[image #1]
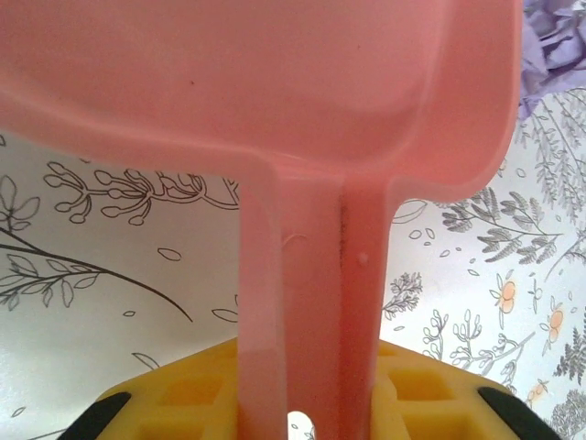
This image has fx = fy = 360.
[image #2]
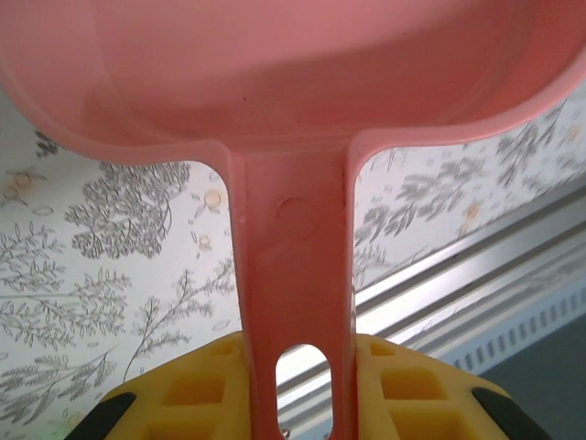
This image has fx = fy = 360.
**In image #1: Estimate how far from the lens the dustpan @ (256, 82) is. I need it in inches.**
around 4.1 inches

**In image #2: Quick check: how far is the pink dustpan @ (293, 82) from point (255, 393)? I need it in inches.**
around 3.1 inches

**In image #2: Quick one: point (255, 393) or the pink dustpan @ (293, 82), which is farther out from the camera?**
the pink dustpan @ (293, 82)

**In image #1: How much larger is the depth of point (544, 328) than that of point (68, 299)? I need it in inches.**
around 4.6 inches

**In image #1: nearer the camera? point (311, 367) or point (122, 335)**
point (311, 367)

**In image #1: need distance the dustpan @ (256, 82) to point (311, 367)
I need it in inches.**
around 3.1 inches

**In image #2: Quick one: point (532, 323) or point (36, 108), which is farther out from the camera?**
point (532, 323)

